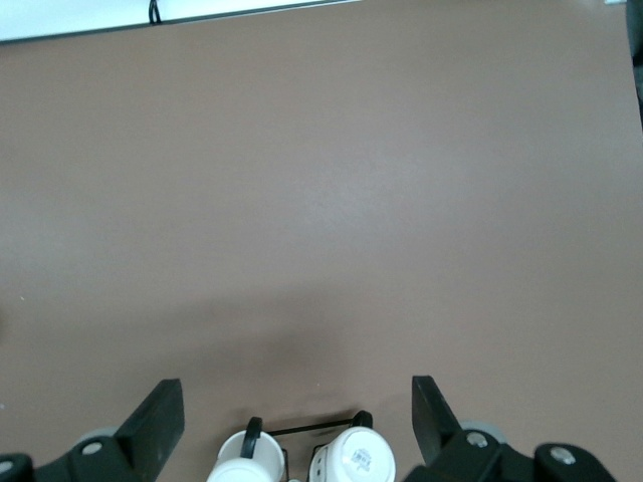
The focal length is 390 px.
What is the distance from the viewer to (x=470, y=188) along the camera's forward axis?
621 millimetres

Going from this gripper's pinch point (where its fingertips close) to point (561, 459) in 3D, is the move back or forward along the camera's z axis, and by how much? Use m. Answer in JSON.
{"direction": "back", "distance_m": 0.071}

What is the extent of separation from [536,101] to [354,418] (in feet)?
1.88

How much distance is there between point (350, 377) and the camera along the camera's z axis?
622mm

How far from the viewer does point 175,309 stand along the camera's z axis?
613 mm

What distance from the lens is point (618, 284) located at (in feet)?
2.07

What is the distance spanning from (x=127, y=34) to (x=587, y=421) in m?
0.97

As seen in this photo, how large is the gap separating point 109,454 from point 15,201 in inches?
26.34

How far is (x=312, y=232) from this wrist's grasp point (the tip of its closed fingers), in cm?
45.9

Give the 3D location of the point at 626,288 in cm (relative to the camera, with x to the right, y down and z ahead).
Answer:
(49.6, 7.6, 63.1)

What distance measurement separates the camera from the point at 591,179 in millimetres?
626

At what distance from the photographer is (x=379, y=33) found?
612 mm

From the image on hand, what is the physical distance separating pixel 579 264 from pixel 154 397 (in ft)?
2.25

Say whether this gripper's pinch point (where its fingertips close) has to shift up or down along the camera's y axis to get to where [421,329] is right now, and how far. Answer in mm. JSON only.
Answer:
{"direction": "down", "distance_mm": 81}

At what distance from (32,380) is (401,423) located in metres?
0.59

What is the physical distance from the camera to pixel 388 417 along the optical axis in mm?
625

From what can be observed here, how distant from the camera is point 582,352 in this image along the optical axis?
0.63 meters

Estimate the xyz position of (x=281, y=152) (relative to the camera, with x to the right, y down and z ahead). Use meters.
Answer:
(-0.066, -0.142, 0.612)

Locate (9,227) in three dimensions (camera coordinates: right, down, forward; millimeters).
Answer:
(-492, -24, 602)

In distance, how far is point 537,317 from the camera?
0.63 m

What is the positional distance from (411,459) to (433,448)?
1.948 feet

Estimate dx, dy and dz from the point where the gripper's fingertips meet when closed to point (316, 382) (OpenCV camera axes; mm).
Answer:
(-1, 164, 457)
